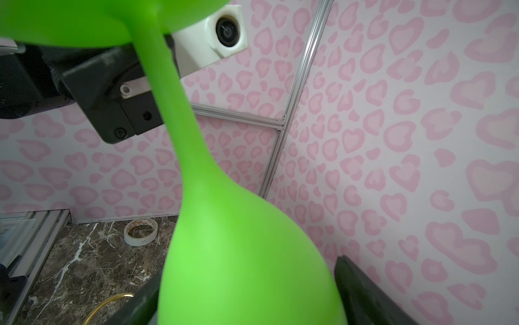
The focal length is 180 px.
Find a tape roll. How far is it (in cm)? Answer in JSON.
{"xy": [134, 241], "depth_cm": 55.4}
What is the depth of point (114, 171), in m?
0.610
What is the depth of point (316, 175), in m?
0.661
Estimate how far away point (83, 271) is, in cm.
46.5
